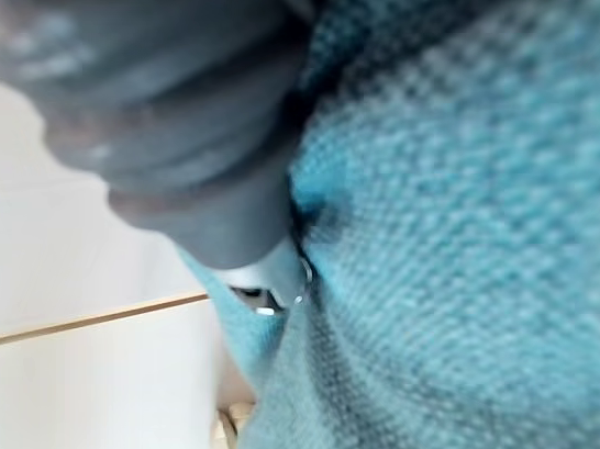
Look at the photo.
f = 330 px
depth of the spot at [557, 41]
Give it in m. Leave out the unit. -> 0.047
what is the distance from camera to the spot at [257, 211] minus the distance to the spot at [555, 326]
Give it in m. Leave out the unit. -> 0.033
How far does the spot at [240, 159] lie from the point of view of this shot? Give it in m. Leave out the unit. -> 0.077
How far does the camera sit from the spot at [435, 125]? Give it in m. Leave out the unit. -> 0.069
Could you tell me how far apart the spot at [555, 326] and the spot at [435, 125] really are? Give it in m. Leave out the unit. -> 0.041
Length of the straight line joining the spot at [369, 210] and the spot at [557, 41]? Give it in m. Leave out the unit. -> 0.036
